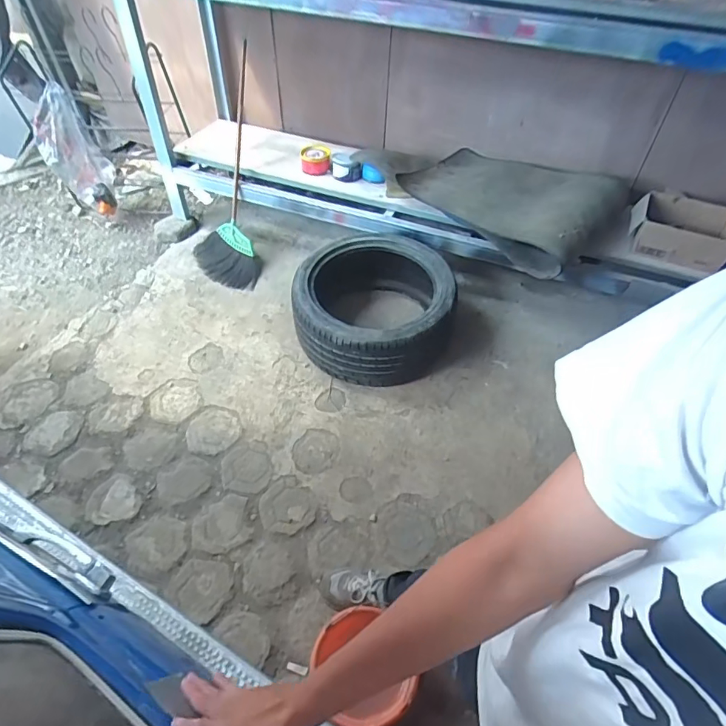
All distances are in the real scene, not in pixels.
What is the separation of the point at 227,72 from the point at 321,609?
7.434 feet

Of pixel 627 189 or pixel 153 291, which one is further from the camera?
pixel 153 291

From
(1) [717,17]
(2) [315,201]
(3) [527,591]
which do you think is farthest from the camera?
(2) [315,201]

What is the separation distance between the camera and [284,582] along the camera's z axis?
1.372 m

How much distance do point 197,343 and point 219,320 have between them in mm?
146

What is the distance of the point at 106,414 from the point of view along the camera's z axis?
5.628 ft

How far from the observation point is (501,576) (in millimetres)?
374

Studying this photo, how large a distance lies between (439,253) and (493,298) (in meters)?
0.332

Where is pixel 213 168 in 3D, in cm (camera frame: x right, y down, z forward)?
(-68.6, -89.2, 220.6)

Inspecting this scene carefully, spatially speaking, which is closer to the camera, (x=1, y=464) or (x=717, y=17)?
(x=717, y=17)

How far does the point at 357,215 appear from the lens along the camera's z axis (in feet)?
6.566

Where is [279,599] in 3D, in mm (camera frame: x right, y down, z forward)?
(-233, 661, 1345)

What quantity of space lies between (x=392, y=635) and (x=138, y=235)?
2474 millimetres

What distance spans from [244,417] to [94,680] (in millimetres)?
1279

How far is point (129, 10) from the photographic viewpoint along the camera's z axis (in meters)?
1.697

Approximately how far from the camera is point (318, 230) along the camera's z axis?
2.357 metres

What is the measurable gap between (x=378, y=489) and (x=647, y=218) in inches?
49.68

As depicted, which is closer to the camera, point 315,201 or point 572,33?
point 572,33

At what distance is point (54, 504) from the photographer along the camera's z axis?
1498 mm

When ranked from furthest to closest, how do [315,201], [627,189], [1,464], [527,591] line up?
[315,201], [627,189], [1,464], [527,591]

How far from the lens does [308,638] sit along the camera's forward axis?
1.268m

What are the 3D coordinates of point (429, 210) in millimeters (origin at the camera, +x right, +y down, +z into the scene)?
(265, -610, 1921)

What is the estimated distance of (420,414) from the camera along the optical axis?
172.9 centimetres
